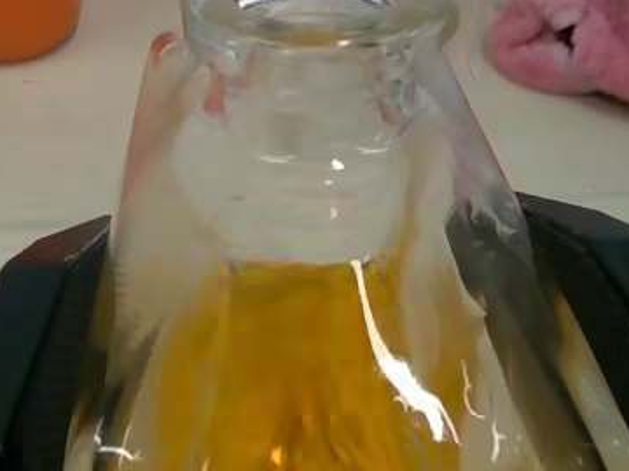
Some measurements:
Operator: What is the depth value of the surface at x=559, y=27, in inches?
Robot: 15.1 in.
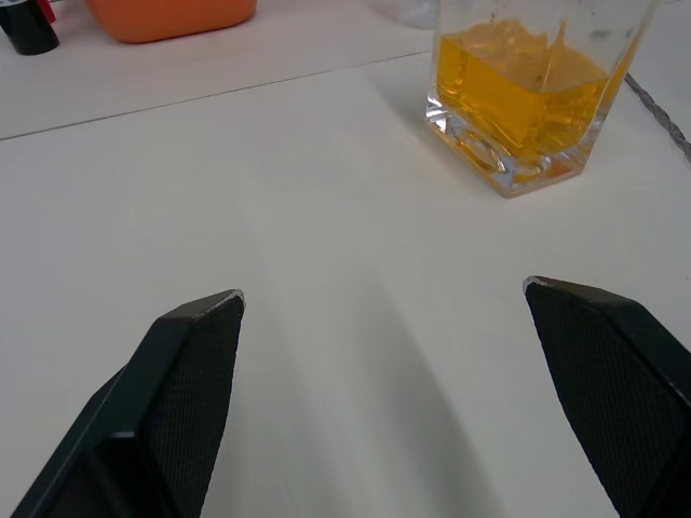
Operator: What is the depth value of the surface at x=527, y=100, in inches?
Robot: 7.8 in.
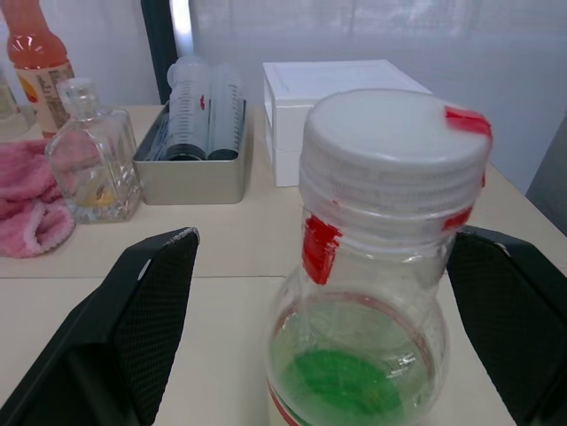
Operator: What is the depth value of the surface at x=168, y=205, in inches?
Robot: 14.6 in.
